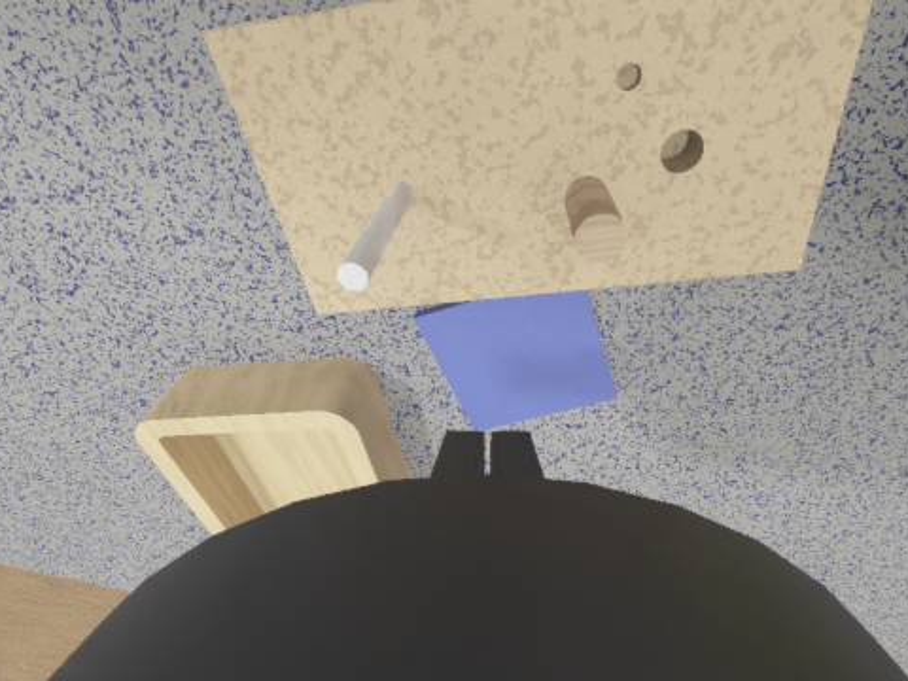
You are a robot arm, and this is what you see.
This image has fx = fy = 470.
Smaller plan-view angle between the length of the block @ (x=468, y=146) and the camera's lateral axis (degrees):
10
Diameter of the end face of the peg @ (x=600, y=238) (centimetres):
0.9
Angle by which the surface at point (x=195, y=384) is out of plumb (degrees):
0
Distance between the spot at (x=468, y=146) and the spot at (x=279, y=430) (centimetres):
13.1
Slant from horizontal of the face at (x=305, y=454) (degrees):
0
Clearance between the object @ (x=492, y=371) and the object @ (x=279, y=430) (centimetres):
2.5
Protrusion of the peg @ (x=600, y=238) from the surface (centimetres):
2.1
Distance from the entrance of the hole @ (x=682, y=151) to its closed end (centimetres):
1.1
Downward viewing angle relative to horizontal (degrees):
53
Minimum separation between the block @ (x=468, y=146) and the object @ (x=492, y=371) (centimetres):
0.6
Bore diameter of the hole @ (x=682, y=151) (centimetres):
0.8
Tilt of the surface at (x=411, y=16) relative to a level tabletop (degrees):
0
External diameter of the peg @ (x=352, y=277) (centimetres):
0.5
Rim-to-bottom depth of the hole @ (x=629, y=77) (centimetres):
0.4
